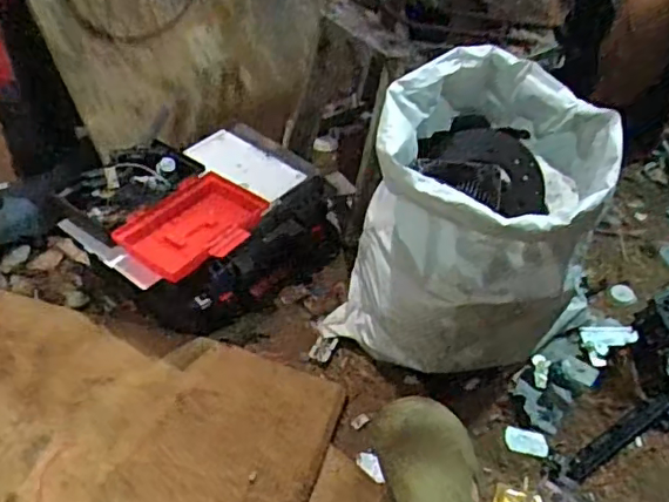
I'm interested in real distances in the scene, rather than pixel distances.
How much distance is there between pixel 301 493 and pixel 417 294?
0.960ft

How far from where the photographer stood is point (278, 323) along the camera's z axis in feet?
3.539

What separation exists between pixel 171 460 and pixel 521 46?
80.3 centimetres

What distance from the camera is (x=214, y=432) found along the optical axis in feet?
2.892

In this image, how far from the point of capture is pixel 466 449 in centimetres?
77.5

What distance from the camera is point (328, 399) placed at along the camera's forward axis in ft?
3.166

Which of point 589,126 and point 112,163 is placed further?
point 112,163

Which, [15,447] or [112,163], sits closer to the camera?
[15,447]

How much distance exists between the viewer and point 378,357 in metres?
1.035

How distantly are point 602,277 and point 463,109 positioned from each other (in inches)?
18.11

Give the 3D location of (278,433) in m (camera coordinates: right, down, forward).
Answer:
(-0.073, 0.238, 0.881)

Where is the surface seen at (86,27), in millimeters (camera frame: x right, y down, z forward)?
(-402, -362, 1096)

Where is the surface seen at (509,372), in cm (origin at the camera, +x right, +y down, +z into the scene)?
(26.6, 18.4, 102.4)

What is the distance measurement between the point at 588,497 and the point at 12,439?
756 millimetres

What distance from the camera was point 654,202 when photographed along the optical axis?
1.396m

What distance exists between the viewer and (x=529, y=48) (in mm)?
1069

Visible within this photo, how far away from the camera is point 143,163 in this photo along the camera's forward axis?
1.065 metres

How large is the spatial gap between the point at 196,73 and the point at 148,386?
1.993 ft

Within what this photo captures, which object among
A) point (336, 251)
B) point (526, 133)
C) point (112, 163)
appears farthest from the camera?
point (336, 251)

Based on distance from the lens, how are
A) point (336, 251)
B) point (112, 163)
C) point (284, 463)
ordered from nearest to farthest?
1. point (284, 463)
2. point (112, 163)
3. point (336, 251)

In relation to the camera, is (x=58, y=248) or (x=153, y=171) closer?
(x=153, y=171)

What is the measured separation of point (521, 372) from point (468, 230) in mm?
338

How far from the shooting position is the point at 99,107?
1.146m
